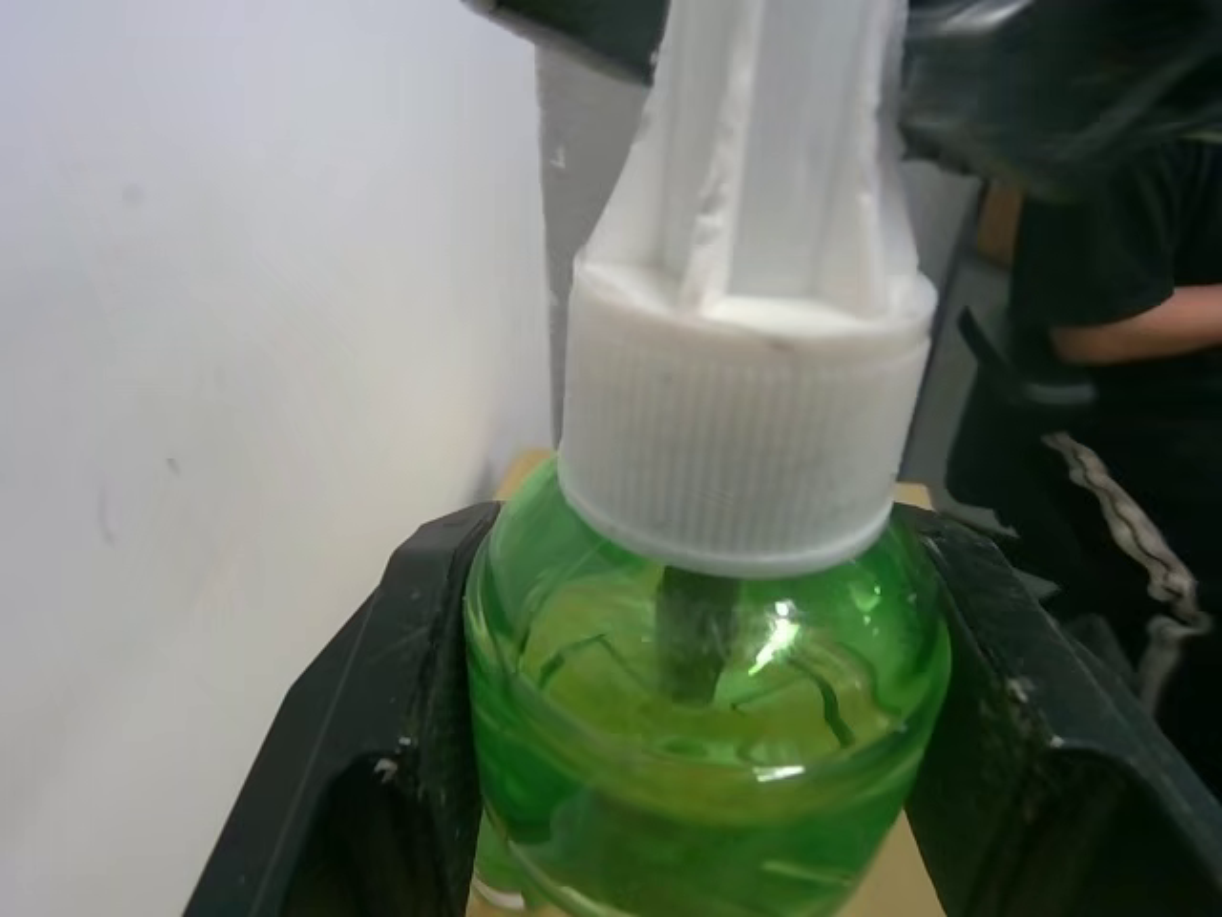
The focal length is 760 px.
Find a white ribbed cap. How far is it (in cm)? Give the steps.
Position in the image: (697, 469)
Edge pixels: (576, 270), (933, 297)
Span in pixels = √((933 - 576)² + (297 - 270)²) = 358 px
Real span ≈ 2.7 cm
Distance from the camera = focal length × real span / span in pixels = 760 × 2.7 / 358 = 5.7 cm
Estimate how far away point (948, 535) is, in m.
0.075
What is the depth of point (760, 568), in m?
0.058
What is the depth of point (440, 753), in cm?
6.1
